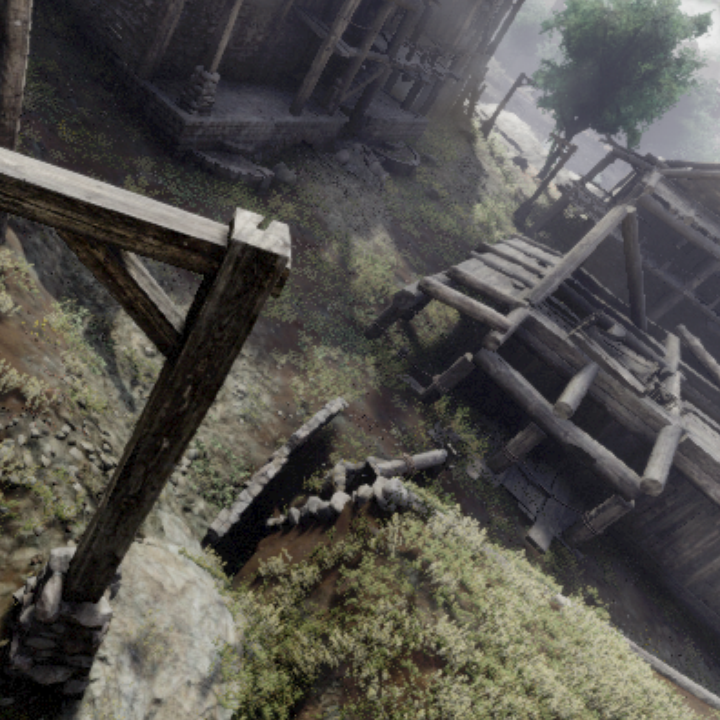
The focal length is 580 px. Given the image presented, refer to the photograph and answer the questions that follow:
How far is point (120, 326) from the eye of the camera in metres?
11.0

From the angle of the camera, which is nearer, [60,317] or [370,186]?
[60,317]

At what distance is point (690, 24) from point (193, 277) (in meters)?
34.2

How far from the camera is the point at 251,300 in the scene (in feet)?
9.06

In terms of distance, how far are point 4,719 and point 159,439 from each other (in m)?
3.35

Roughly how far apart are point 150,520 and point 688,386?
63.1 ft

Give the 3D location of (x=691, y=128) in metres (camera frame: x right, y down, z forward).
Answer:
(37.74, -27.13, 68.74)

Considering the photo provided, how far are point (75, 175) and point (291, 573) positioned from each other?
271 inches

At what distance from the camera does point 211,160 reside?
1563cm

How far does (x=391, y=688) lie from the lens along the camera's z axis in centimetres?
669

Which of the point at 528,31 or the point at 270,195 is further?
the point at 528,31

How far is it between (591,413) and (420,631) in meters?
10.9

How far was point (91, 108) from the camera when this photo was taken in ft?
46.2

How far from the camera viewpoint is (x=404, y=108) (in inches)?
1058

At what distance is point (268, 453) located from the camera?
38.1 feet

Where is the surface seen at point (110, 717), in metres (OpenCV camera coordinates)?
(-2.24, 3.09, 5.40)

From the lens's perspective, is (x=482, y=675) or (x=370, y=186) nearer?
(x=482, y=675)

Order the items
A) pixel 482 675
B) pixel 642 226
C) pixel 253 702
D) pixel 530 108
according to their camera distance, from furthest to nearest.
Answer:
pixel 530 108, pixel 642 226, pixel 482 675, pixel 253 702

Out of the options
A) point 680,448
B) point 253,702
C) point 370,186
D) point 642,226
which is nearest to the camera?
point 253,702

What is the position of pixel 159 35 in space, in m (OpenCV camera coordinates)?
(-5.52, -8.94, 14.38)

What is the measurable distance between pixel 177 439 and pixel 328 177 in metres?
18.9

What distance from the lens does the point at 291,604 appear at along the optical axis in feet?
26.1

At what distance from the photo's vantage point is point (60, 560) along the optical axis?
4.71m
